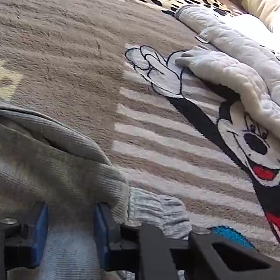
- Give me the range from the camera to point column 205, row 27. I need it in centimeters. Tell me briefly.
- From where the picture was taken, point column 205, row 27 is about 46.5 centimetres away.
- How far off is point column 50, row 278 from whoever took this picture, in centimeters? Tell me briefly.
- Relative to the camera, point column 50, row 278 sits at a depth of 12.3 centimetres.
- In this picture, how far from the camera is point column 121, row 10, in centimeters? Tell me briefly.
- The depth of point column 121, row 10 is 42.4 centimetres.
- For this image, determine the depth of point column 117, row 37. I need it in centimeters. Tell me briefly.
- Point column 117, row 37 appears at a camera distance of 34.9 centimetres.
- Is the gap between the camera and point column 147, row 124 smaller than 17 centimetres? Answer yes or no.
- No.
